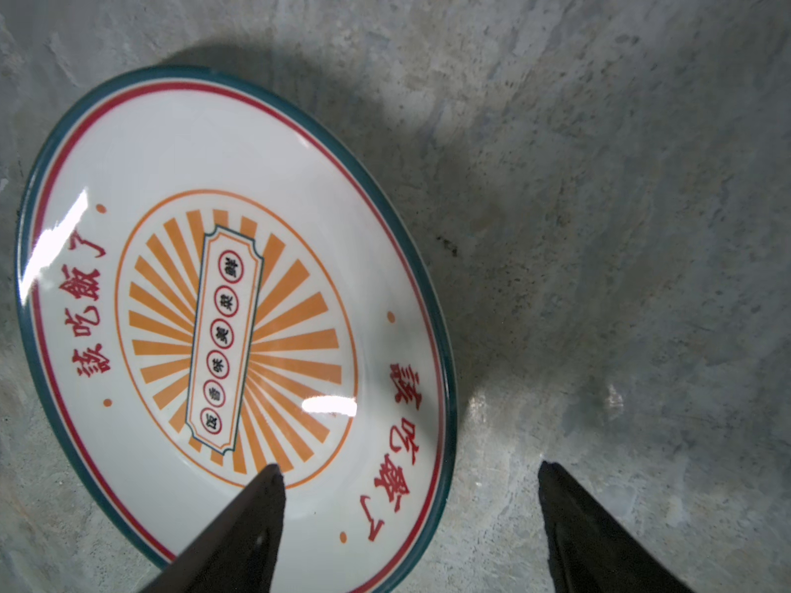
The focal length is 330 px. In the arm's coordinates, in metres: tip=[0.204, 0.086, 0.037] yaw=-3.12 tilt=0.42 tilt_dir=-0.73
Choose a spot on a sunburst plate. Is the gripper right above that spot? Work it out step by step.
Sunburst plate: at (230, 334)
Where the gripper would land: (420, 447)
Offset right in the image ≈ -0.089 m
Offset up in the image ≈ 0.024 m
Image right, in the arm's axes = (cos(yaw), sin(yaw)) = (cos(-3.12), sin(-3.12)) = (-1.000, -0.022)
Image up, in the arm's axes = (-sin(yaw), cos(yaw)) = (0.022, -1.000)
Move = offset right × image right + offset up × image up = -0.089 × (-1.000, -0.022) + 0.024 × (0.022, -1.000) = (0.090, -0.022) m
Goal = tip + move = (0.204, 0.086) + (0.090, -0.022) = (0.294, 0.064) m
Distance to move = √(0.090² + (-0.022)²) = 0.093 m
Lined up (within 0.02 m)? 0.093 ≥ 0.02, so no
